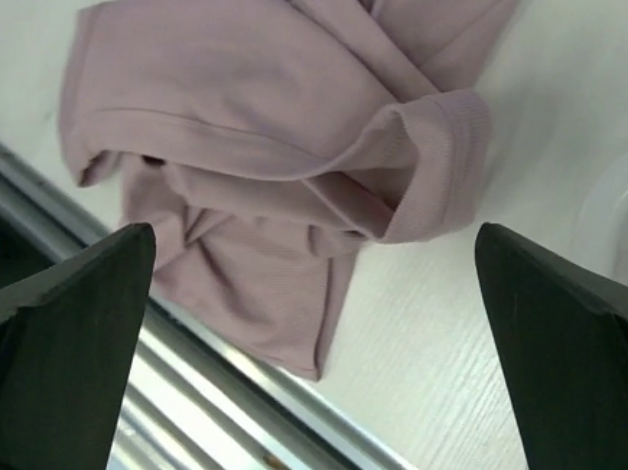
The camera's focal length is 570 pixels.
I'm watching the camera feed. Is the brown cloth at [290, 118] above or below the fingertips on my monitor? Above.
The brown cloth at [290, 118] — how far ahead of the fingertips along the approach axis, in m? Approx. 0.128 m.
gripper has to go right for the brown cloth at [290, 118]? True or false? false
